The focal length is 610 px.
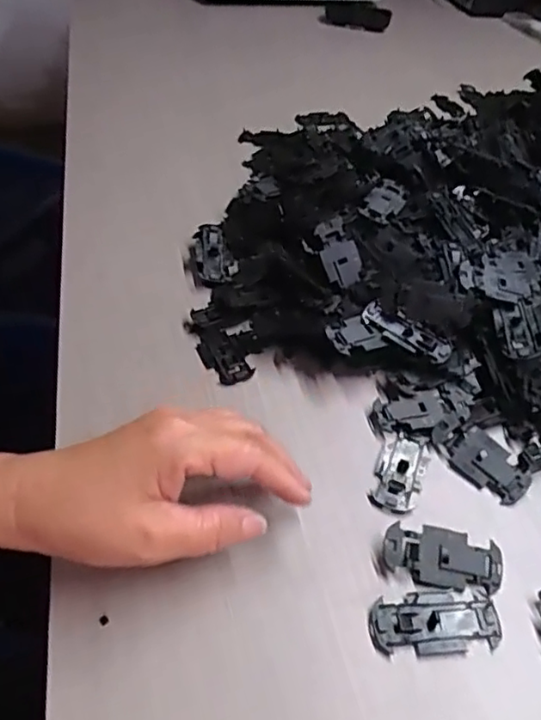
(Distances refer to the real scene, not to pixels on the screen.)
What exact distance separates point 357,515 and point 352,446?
0.168 ft

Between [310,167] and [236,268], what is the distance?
0.411ft

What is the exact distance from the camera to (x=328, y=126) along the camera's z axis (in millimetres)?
718

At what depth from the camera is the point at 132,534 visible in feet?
0.958

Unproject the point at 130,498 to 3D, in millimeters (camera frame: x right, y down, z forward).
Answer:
(-64, 64, 292)

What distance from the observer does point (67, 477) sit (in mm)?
295

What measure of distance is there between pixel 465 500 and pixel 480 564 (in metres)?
0.044

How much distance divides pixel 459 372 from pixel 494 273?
8.7cm

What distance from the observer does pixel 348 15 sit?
1024 mm

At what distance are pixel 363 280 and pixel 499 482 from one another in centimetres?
17.9

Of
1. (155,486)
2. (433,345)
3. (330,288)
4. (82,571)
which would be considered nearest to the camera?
(155,486)

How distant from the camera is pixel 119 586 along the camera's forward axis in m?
0.328

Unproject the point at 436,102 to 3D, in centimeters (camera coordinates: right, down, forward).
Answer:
(22.9, -35.5, 81.5)

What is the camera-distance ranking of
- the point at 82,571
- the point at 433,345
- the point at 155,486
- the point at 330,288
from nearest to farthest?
the point at 155,486 → the point at 82,571 → the point at 433,345 → the point at 330,288

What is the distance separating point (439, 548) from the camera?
343mm

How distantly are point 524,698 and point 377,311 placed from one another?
248mm

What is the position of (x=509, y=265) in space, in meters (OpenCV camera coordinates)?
(0.190, -0.075, 0.474)

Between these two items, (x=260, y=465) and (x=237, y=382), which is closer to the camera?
(x=260, y=465)

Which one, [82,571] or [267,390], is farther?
[267,390]

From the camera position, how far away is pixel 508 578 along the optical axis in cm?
34.0

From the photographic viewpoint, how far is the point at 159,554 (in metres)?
0.297

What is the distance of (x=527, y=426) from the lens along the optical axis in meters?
0.406
